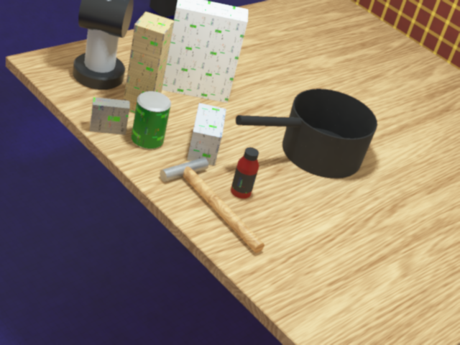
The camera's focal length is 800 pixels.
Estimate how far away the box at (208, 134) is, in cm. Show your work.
Physical size ≈ 6.3 cm
Edge pixels: (192, 131), (221, 137)
Apparent size = √((221 − 192)² + (137 − 131)²) = 30 px
Depth = focal length × physical size / apparent size = 800 × 6.3 / 30 = 168.0 cm
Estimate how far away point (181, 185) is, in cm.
169.7
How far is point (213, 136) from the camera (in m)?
1.724
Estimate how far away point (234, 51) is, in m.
1.894
